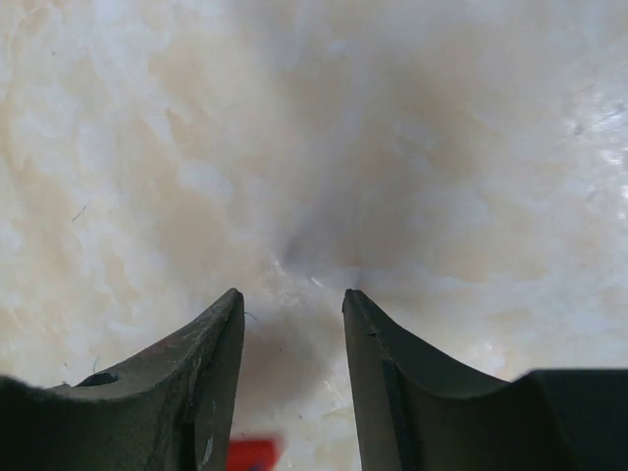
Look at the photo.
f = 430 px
further back: pixel (238, 385) or pixel (617, 103):
pixel (238, 385)
how much farther pixel (51, 289) is than pixel (159, 227):
0.037 meters
lens-to-pixel (332, 377) distance:
0.170 meters
depth to pixel (404, 56):
0.128 meters
Euclidean pixel (51, 289)–pixel (332, 377):
0.153 meters
pixel (197, 98) depth value:
0.156 meters
